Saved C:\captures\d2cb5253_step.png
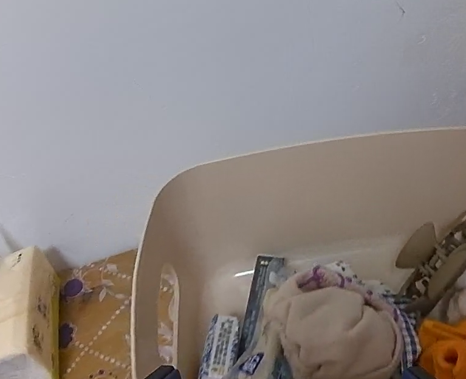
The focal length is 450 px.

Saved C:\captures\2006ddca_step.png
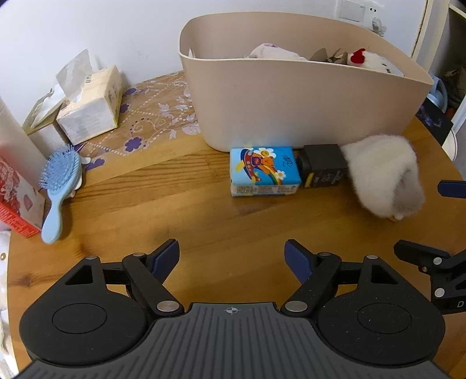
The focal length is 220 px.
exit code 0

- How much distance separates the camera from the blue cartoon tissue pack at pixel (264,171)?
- The blue cartoon tissue pack at pixel (264,171) is at a depth of 20.0 cm.
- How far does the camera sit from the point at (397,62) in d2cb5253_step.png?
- The camera depth at the point at (397,62) in d2cb5253_step.png is 39.3 cm.
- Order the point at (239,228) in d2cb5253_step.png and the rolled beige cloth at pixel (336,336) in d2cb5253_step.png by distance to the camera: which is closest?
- Between the point at (239,228) in d2cb5253_step.png and the rolled beige cloth at pixel (336,336) in d2cb5253_step.png, the one that comes first in depth is the rolled beige cloth at pixel (336,336) in d2cb5253_step.png.
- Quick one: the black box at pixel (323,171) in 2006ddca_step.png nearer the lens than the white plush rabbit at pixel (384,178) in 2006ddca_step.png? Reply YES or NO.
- NO.
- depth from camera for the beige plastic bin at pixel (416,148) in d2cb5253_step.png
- The distance between the lens and the beige plastic bin at pixel (416,148) in d2cb5253_step.png is 32.4 cm.
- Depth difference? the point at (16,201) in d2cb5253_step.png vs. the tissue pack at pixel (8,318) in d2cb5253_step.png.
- The depth gap between the tissue pack at pixel (8,318) in d2cb5253_step.png and the farther point at (16,201) in d2cb5253_step.png is 6.3 cm.
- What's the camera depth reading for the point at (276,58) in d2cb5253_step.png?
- Looking through the camera, the point at (276,58) in d2cb5253_step.png is about 37.0 cm away.
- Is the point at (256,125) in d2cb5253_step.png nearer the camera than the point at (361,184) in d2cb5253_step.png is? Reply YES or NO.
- NO.
